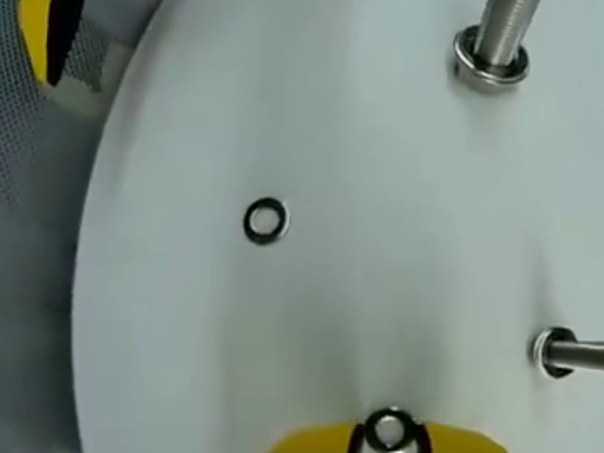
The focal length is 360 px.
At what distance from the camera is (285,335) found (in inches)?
5.08

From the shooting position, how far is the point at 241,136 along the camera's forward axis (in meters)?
0.159

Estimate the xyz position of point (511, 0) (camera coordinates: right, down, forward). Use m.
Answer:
(0.070, -0.087, 0.095)

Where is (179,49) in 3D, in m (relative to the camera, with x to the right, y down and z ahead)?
(-0.079, -0.109, 0.191)

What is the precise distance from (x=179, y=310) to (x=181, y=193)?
52 millimetres

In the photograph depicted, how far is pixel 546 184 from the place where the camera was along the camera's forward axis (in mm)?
124

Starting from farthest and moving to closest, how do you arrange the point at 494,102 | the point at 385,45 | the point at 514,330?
the point at 385,45
the point at 494,102
the point at 514,330

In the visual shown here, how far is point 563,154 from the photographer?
12.6cm

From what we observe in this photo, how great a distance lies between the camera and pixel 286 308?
13.2 cm

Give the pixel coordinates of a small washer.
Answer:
[390, 432]

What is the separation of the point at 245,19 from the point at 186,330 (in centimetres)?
17.3

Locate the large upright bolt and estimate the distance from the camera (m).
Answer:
(496,22), 0.109 m

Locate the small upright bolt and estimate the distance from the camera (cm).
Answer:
[599, 356], 6.9 cm

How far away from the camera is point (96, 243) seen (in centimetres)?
16.2

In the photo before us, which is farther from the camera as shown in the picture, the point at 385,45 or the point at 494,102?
the point at 385,45

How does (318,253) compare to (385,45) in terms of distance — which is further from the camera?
(385,45)

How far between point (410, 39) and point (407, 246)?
0.110 meters

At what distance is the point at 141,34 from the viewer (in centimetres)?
21.4

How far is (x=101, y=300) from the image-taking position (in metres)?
0.153

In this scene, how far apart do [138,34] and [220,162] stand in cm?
15.5
